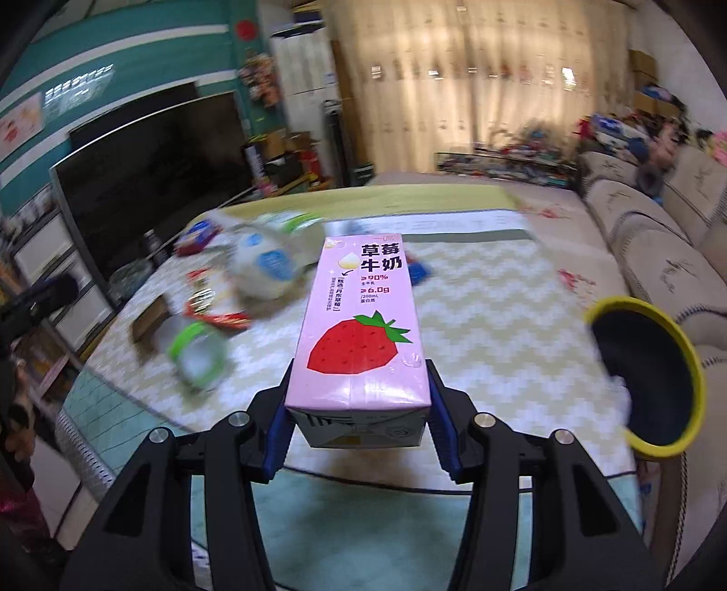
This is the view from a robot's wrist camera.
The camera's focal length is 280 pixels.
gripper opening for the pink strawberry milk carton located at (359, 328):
5 cm
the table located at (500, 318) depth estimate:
23 cm
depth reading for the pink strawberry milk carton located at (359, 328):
11 cm
